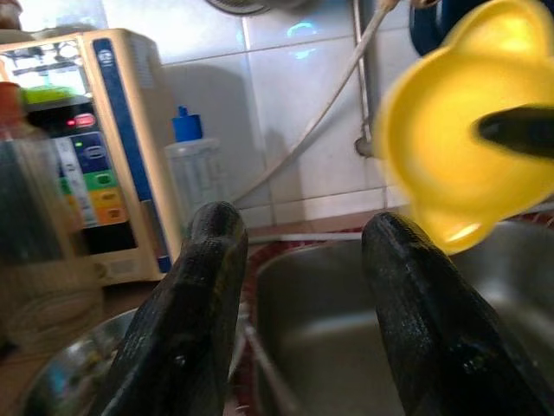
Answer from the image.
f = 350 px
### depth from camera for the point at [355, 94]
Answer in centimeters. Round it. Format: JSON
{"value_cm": 53}

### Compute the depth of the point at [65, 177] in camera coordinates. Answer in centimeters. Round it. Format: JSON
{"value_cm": 36}

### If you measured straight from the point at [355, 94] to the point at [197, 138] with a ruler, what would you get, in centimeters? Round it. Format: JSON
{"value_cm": 27}

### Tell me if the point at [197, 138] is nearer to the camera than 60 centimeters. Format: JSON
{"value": true}

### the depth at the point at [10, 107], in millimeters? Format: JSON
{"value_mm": 306}

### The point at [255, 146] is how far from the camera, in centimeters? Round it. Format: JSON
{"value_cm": 55}

